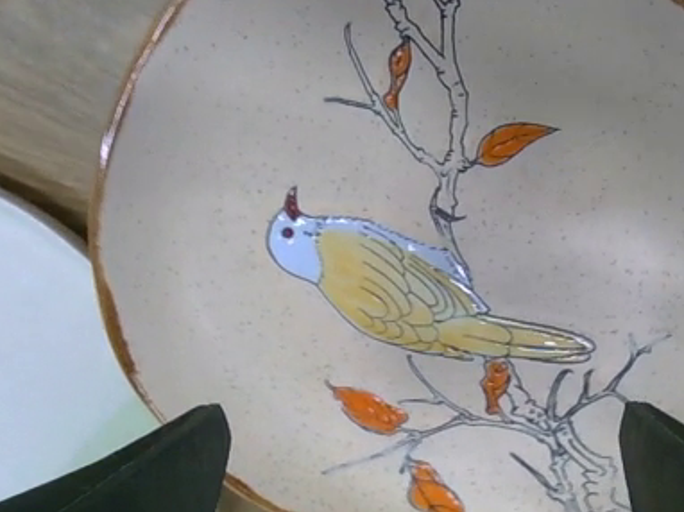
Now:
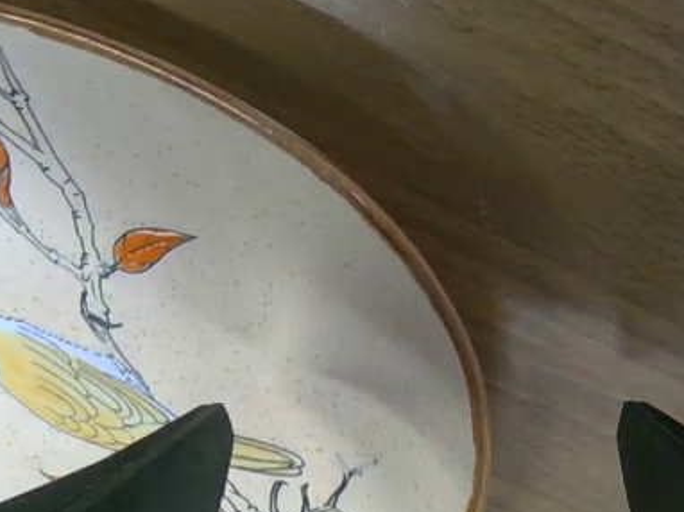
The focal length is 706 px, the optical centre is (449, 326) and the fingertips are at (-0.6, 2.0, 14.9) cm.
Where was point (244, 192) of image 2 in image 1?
[625, 82]
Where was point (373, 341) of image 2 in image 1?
out of view
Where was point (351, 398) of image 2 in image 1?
[660, 274]
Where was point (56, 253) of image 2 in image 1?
[423, 151]
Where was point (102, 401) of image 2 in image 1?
[421, 297]
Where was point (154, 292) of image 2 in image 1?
[504, 184]
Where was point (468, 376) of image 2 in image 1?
out of view
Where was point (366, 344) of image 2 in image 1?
out of view
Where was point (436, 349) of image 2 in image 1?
out of view
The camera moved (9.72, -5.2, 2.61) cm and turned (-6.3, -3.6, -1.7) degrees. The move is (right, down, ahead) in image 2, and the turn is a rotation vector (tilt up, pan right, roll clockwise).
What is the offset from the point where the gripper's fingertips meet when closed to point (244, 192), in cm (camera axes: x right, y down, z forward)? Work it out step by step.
Same point in image 1: (625, 82)
Lens distortion: small
Without the rotation = (625, 82) rotated by (6.3, 3.6, 1.7) degrees = (691, -8)
Disparity in x = 691 - 244 = 447 px
Pixels from centre = 691 - 449 = 242 px
Depth = (focal length · move right - pixels from centre · move ahead) / disparity = (706 · 9.72 - 242 · 2.61) / 447 = (6862.32 - 631.62) / 447 = 6230.7 / 447 = 13.9 cm
Right of the camera = (x - centre x) · depth / focal length = (244 - 449) · 13.9 / 706 = -4.0 cm
Down from the camera = (y - centre y) · depth / focal length = (192 - 326) · 13.9 / 706 = -2.6 cm
Offset = (right, down, depth) - fingertips = (-4.0, -2.6, 13.9) - (-0.6, 2.0, 14.9) = (-3.4, -4.6, -1.0) cm
Between the fingers? no
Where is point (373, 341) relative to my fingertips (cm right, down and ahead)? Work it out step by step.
Same point in image 1: out of view, so can't triangulate
Depth by eye ≈ 15.2 cm
Right of the camera = (x - centre x) · depth / focal length = (373 - 449) · 15.2 / 706 = -1.6 cm
Down from the camera = (y - centre y) · depth / focal length = (341 - 326) · 15.2 / 706 = 0.3 cm
Offset = (right, down, depth) - fingertips = (-1.6, 0.3, 15.2) - (-0.6, 2.0, 14.9) = (-1.0, -1.7, 0.3) cm
Between the fingers? maybe
